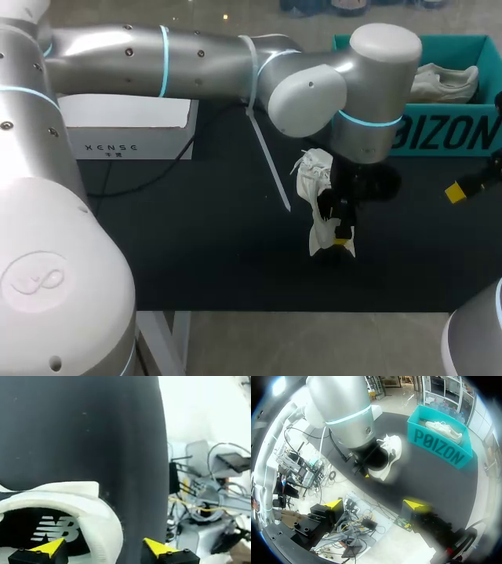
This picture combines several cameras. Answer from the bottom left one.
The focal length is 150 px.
how far away is the white shoe at pixel x=91, y=519 from the dark insole at pixel x=36, y=529
(in metres) Return JSON. -> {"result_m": 0.088}
Give the depth of the white shoe at pixel x=91, y=519 relative to the camera. (in metres) Return JSON. -> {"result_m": 0.093}
I want to know how far the spot at x=231, y=510 is from the spot at x=75, y=397. (in metres) Return JSON. -> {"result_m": 1.011}
